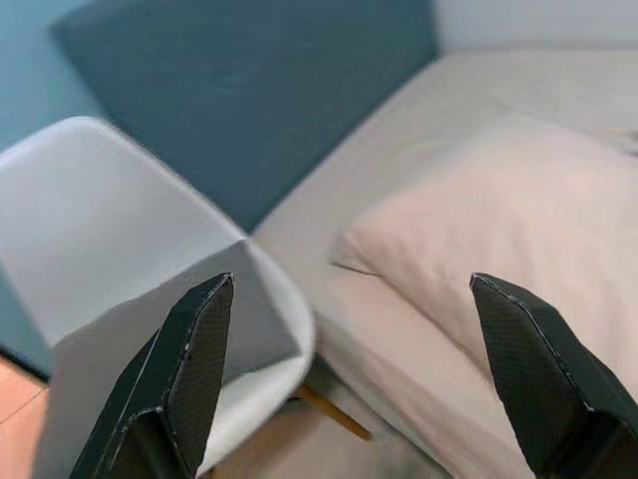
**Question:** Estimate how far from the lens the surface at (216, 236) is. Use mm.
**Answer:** 823 mm

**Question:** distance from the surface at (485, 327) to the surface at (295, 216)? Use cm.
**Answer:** 79.7 cm

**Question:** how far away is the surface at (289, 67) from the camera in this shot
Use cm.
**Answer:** 86.7 cm

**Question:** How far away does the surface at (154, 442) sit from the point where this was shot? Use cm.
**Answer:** 6.8 cm

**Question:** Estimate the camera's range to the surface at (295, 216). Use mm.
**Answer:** 895 mm

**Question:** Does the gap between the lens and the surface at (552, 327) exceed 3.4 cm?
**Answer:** yes

